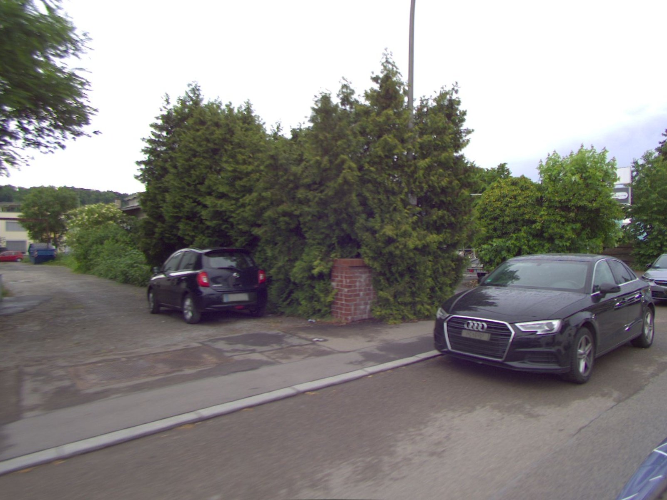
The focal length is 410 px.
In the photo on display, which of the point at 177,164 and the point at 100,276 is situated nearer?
the point at 177,164

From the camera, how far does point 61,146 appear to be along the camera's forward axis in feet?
35.9

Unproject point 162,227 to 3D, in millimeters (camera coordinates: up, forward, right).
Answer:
(726, 13844, -5709)

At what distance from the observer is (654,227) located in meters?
26.3

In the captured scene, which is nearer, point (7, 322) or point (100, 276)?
point (7, 322)

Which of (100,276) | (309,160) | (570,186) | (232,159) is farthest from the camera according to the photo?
(100,276)

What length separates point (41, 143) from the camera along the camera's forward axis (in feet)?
33.7

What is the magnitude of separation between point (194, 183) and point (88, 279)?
14.8 metres

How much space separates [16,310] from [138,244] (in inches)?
183

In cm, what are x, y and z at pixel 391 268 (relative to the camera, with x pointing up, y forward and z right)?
(-34, 801, 112)

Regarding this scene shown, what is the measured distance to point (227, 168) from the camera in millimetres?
11286

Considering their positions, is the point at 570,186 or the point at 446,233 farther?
the point at 570,186

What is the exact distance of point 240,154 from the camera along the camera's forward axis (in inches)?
451

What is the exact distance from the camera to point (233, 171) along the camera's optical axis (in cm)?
1131

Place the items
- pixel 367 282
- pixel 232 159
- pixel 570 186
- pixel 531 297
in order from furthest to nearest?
pixel 570 186, pixel 232 159, pixel 367 282, pixel 531 297

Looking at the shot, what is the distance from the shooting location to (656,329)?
754 centimetres

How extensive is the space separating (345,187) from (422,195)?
127 inches

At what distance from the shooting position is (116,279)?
2253cm

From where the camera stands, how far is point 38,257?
3916 cm

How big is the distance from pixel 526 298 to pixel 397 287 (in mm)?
3277

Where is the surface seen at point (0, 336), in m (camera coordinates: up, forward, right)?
(-1.43, 7.20, -5.77)

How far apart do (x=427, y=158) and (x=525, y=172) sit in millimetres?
8990

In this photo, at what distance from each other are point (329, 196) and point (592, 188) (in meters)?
10.6
